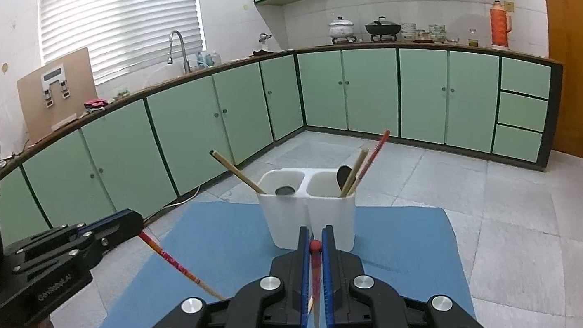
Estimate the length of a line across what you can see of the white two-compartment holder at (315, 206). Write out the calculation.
Physical span ≈ 14.0 cm
Edges: (262, 208), (354, 210)
Span in the image = √((354 − 262)² + (210 − 208)²) = 92 px
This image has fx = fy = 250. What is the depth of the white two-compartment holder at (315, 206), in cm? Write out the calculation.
Distance = focal length × physical span / span in the image = 250 × 14.0 / 92 = 38.0 cm
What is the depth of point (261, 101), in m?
1.933
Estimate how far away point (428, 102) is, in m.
1.643
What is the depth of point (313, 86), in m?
2.188
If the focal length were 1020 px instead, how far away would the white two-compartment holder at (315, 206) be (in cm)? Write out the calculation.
Distance = focal length × physical span / span in the image = 1020 × 14.0 / 92 = 155.2 cm
